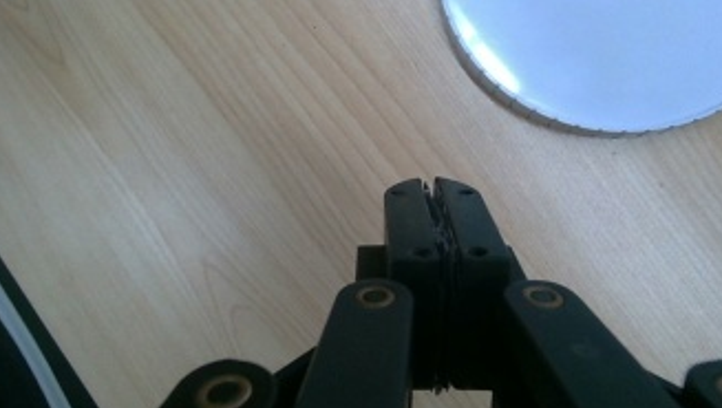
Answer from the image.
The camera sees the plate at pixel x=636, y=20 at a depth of 8 inches.
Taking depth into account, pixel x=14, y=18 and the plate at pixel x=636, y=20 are 13 inches apart.
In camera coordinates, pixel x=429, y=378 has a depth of 3 inches.
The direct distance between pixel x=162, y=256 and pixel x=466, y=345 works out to 9 inches.
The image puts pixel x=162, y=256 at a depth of 10 inches.
